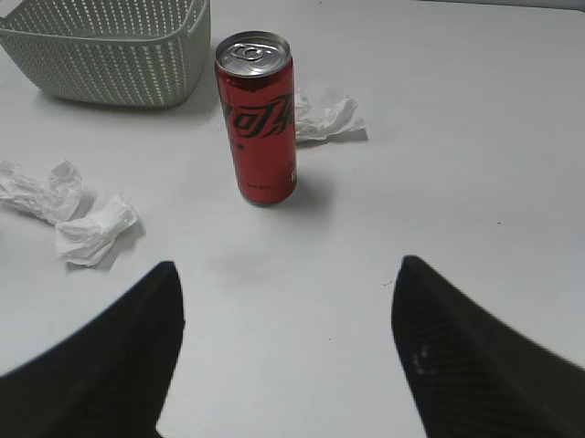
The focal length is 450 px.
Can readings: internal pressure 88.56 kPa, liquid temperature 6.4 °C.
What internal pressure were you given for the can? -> The can's internal pressure was given as 88.56 kPa.
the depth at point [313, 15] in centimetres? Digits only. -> 60.0
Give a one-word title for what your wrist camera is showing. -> Tabletop
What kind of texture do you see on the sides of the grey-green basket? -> A small woven-look grid
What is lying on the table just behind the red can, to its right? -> A crumpled white tissue
